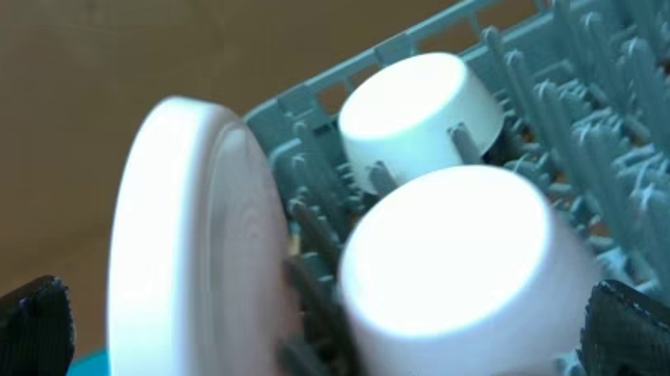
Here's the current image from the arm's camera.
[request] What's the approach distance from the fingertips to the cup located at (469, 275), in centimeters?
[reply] 9 centimeters.
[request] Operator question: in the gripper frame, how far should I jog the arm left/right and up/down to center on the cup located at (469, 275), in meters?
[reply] 0.06 meters right, 0.07 meters down.
